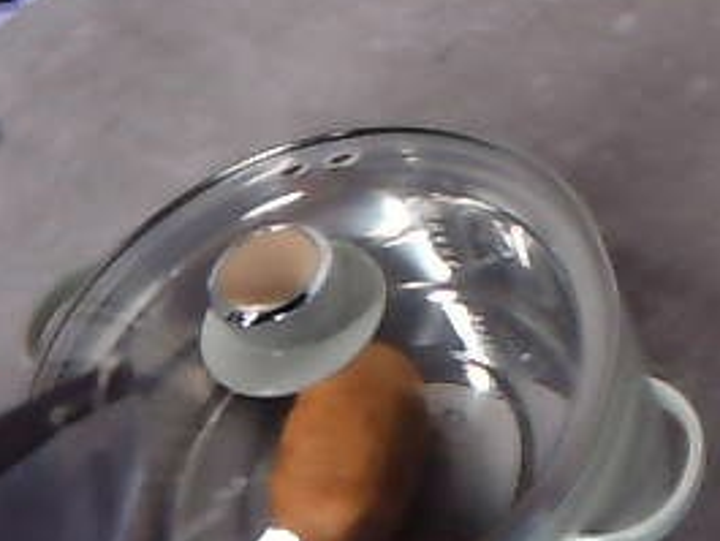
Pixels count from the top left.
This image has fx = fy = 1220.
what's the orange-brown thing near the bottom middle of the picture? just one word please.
potato
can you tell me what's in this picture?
a clear pot with a glass lid sits on a grey surface, with an orange-brown potato-like object seen at the pot and a dark gripper-like part at the left edge.
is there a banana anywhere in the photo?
no, there's no banana in view.
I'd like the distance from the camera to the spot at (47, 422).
0.117 m.
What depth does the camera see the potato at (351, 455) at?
0.496 m.
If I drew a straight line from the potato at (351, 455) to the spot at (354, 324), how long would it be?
0.065 m.
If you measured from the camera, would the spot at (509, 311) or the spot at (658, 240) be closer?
The spot at (509, 311).
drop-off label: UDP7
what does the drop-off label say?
it says UDP7
